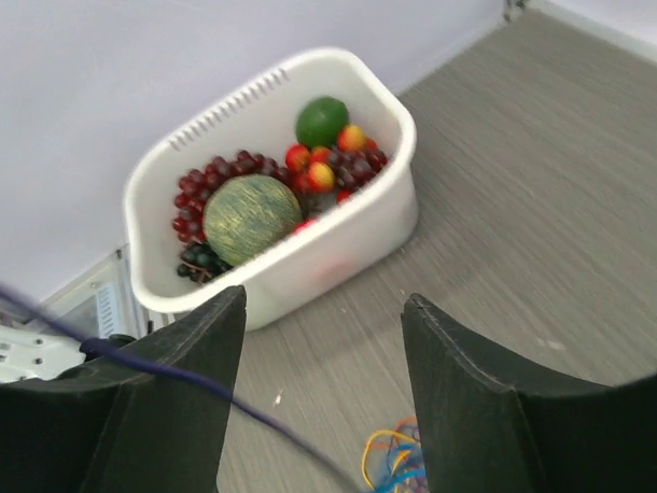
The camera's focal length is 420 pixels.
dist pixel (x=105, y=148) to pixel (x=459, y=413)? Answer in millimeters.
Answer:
around 639 mm
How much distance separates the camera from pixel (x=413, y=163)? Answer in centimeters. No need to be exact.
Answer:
around 58 cm
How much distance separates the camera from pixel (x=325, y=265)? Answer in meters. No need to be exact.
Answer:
around 0.46 m
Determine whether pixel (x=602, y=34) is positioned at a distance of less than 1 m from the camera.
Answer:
yes
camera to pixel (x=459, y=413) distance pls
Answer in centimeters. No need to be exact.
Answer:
around 9 cm
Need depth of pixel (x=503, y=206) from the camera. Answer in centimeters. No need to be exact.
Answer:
around 49 cm
